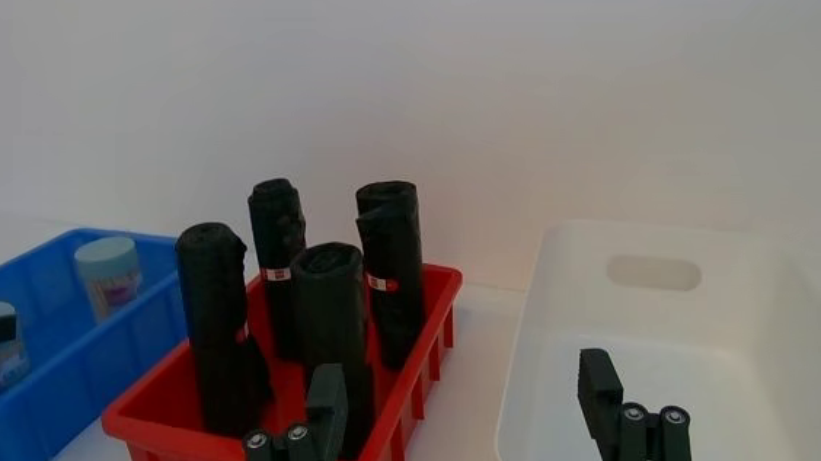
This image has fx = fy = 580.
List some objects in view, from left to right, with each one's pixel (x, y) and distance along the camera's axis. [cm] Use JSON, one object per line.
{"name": "small plastic jar", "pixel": [109, 269], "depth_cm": 51.5}
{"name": "black garbage bag roll", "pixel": [232, 374], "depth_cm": 39.3}
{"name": "black garbage bag roll", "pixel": [278, 224], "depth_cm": 44.9}
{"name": "black garbage bag roll", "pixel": [328, 277], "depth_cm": 32.7}
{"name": "black garbage bag roll", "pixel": [387, 223], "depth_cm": 42.8}

